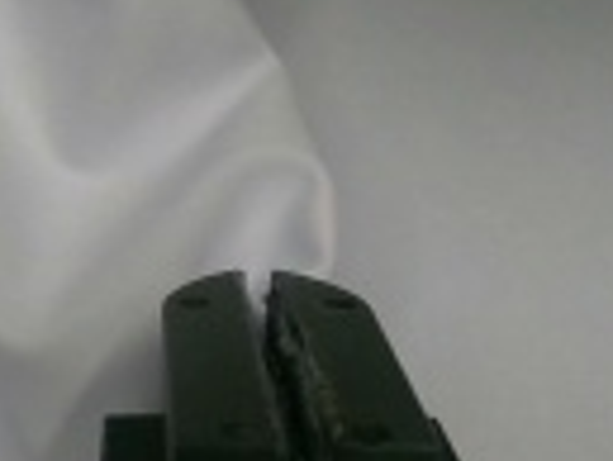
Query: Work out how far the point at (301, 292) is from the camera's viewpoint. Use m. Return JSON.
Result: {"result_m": 0.107}
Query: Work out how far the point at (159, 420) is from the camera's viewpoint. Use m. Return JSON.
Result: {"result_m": 0.090}
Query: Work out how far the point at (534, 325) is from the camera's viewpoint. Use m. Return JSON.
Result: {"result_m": 0.145}
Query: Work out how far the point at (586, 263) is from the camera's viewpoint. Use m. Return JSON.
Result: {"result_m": 0.151}
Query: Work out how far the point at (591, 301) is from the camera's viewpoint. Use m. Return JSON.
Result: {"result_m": 0.148}
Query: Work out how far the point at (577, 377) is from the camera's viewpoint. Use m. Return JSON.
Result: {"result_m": 0.141}
